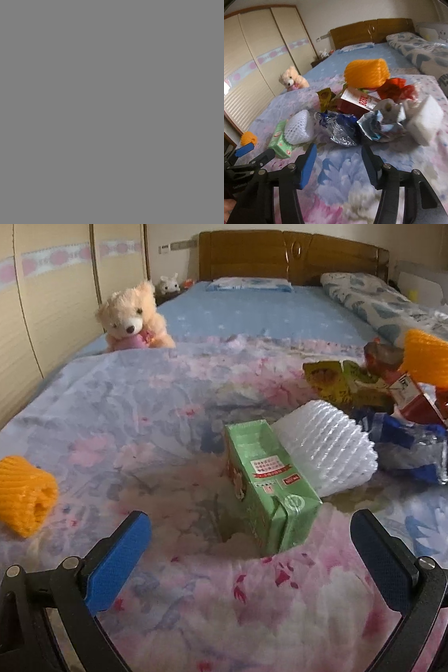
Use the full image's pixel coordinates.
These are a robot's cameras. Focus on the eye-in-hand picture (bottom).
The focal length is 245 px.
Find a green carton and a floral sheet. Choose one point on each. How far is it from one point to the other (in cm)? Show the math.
Green carton: at (272, 483), depth ≈ 13.6 cm
Floral sheet: at (166, 435), depth ≈ 23.9 cm
Offset in the image plane ≈ 10.2 cm
Depth offset = 23.9 - 13.6 = 10.3 cm
Straight-line distance = √(offset in the image plane² + depth offset²) = √(10.2² + 10.3²) = 14.5 cm
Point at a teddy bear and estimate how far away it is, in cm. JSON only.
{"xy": [130, 317], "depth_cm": 41.0}
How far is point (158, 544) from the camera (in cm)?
15.1
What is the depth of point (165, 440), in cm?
23.5
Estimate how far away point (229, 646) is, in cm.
10.1
